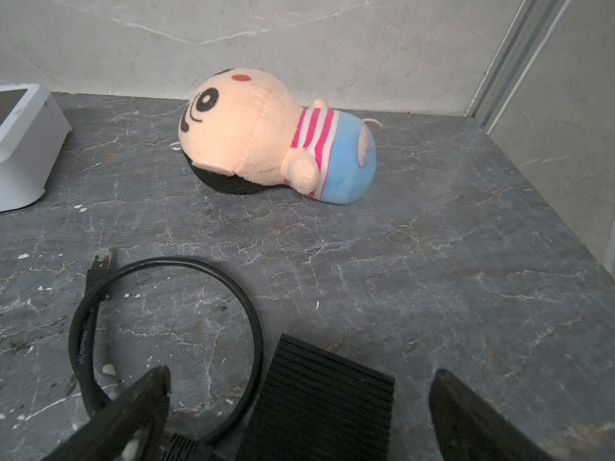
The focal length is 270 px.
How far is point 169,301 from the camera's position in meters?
0.19

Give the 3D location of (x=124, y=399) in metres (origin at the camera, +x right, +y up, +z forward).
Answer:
(-0.048, -0.041, 0.069)

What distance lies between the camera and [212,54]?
372mm

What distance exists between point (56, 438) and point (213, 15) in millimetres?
421

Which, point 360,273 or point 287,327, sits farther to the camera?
point 360,273

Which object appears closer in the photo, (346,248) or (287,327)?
(287,327)

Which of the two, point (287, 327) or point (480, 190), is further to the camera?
point (480, 190)

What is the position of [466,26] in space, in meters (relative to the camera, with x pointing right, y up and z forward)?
(0.218, 0.263, 0.370)

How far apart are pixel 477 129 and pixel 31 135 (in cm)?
51.8

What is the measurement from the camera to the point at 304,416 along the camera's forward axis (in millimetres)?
129

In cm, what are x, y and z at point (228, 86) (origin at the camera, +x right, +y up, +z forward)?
(-6.1, 10.3, 20.1)

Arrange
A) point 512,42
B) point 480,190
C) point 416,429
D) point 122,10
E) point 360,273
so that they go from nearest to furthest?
point 416,429 < point 360,273 < point 480,190 < point 122,10 < point 512,42

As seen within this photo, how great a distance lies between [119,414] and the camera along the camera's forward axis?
6.4 centimetres

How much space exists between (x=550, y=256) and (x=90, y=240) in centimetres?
39.6

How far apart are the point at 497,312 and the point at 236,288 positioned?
7.66 inches

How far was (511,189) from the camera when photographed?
0.990 feet

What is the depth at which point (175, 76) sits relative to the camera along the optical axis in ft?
1.27

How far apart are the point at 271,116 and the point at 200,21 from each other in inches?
10.08

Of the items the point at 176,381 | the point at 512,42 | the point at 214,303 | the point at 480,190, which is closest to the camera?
the point at 176,381

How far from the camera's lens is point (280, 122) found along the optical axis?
20.8 cm

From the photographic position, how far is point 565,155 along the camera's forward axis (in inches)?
13.07

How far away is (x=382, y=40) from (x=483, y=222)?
27.4cm

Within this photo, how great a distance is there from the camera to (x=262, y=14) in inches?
13.68
